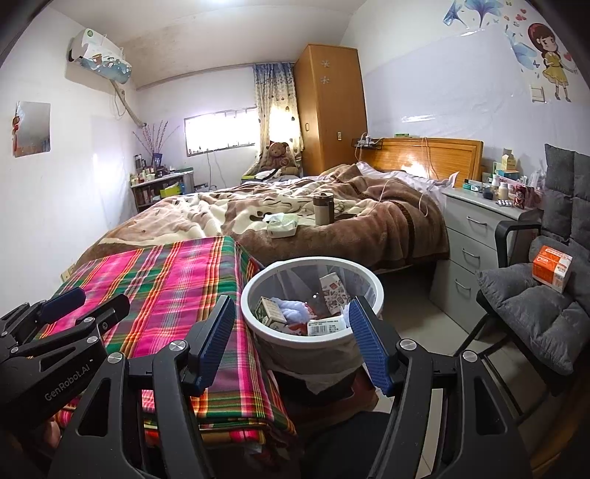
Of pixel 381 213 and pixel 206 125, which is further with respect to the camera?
pixel 206 125

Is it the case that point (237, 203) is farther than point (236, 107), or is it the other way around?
point (236, 107)

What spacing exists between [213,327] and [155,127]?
3.193 metres

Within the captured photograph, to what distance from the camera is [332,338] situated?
0.878 ft

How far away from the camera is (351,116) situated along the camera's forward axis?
6.562ft

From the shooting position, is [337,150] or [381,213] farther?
[337,150]

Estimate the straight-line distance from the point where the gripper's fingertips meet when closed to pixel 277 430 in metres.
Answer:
0.182

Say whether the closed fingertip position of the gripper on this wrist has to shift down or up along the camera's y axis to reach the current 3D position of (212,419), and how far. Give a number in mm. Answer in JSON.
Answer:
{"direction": "down", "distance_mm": 136}

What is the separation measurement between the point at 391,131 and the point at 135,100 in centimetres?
306.5

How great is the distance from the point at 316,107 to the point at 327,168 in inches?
25.18

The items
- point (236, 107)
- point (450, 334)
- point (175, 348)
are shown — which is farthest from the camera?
point (236, 107)

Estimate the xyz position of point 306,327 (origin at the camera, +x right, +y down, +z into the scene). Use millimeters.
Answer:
(29, 138, 364)

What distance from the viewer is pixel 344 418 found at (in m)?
0.399

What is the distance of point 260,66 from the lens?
7.250 feet

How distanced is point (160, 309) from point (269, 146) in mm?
2606

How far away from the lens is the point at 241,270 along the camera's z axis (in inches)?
22.56

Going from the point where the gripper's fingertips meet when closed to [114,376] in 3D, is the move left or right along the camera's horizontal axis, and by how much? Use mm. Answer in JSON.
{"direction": "left", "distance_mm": 61}

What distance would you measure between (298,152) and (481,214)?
241.8 cm

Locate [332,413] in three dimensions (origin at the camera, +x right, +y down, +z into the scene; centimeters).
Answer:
(9.8, 37.6, 39.9)

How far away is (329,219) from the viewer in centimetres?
86.6

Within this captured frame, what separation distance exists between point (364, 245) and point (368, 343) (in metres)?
0.755

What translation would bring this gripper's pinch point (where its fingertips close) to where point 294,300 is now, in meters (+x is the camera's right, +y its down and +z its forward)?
(0.010, 0.080, 0.346)

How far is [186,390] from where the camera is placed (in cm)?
5.8

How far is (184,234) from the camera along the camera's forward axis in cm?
88.2

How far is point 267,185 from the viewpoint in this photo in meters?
1.845

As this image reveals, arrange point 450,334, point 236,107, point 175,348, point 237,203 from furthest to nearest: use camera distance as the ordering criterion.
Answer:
point 236,107 → point 237,203 → point 450,334 → point 175,348

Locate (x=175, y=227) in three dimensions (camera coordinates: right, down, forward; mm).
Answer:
(-533, -81, 976)
